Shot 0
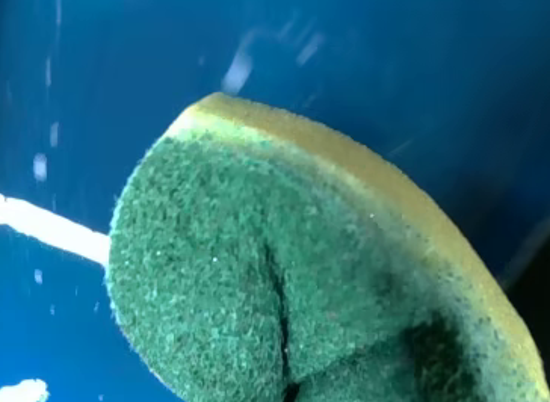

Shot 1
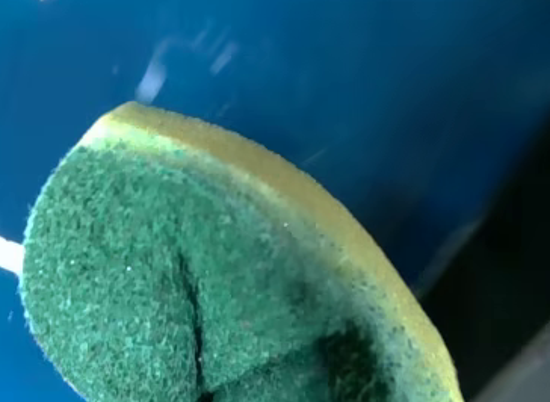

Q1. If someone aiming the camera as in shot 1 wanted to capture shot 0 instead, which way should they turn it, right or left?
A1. left

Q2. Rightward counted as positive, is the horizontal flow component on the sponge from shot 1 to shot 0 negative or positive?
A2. positive

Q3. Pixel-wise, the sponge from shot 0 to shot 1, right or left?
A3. left

